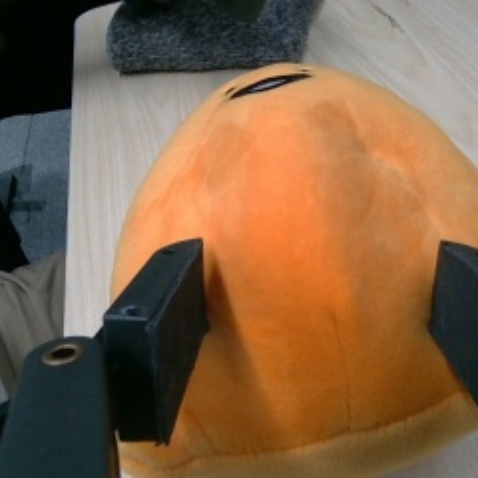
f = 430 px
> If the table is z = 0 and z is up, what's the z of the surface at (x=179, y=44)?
about 2.6 centimeters
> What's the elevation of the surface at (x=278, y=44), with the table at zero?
about 2.4 centimeters
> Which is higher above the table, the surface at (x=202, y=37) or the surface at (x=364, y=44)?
the surface at (x=202, y=37)
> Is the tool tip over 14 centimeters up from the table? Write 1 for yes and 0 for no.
0
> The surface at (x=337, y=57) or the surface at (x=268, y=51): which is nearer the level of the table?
the surface at (x=337, y=57)
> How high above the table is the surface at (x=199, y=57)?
about 1.8 centimeters
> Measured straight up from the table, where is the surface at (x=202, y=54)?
about 2.0 centimeters
